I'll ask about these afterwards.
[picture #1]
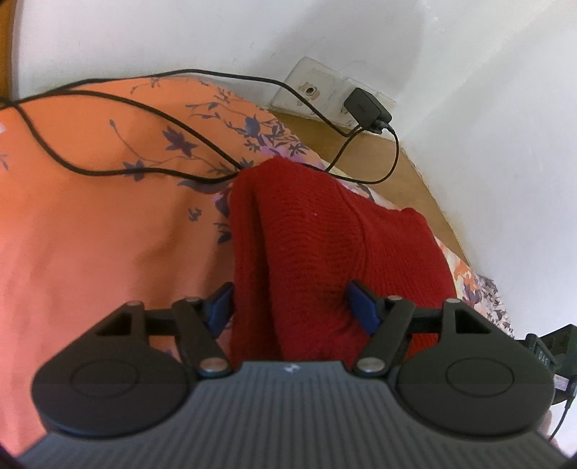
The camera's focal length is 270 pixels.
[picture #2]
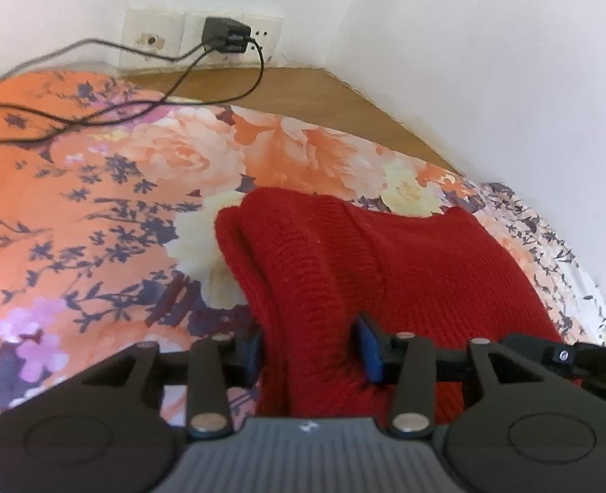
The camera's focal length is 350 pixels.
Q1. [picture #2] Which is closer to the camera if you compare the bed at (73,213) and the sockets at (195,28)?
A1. Of the bed at (73,213) and the sockets at (195,28), the lower depth value goes to the bed.

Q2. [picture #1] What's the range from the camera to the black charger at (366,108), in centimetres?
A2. Measured from the camera, the black charger at (366,108) is 38 cm away.

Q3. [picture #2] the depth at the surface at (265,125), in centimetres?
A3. The distance between the lens and the surface at (265,125) is 37 cm.

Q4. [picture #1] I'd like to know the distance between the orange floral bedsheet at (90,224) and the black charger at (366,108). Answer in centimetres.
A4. The distance separating the orange floral bedsheet at (90,224) and the black charger at (366,108) is roughly 39 cm.

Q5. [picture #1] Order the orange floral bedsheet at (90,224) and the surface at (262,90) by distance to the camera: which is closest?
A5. Checking the orange floral bedsheet at (90,224) against the surface at (262,90), the one with less depth is the orange floral bedsheet at (90,224).

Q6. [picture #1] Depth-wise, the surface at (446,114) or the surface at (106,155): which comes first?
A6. Comparing the surface at (446,114) and the surface at (106,155), the smaller distance from the camera belongs to the surface at (106,155).

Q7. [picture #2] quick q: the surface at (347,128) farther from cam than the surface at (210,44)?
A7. yes

